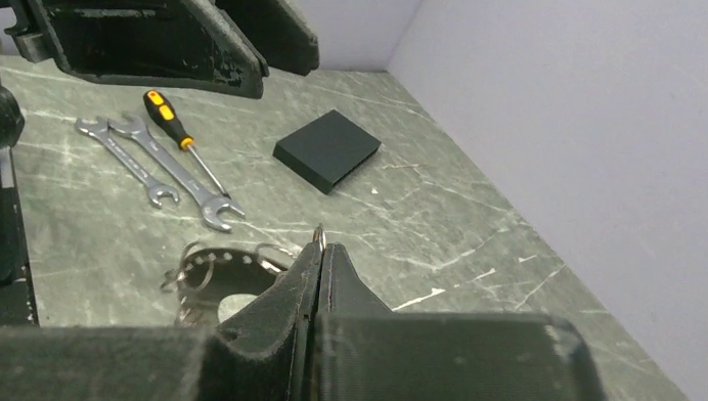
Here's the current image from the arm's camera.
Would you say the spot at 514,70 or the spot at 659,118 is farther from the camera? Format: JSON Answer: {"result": "spot at 514,70"}
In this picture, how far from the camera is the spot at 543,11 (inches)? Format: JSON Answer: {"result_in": 28.2}
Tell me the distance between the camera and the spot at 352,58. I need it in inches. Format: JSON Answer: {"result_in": 36.9}
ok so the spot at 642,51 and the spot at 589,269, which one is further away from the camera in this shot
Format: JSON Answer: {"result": "spot at 589,269"}
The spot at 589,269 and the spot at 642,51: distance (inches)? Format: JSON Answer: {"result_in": 12.9}
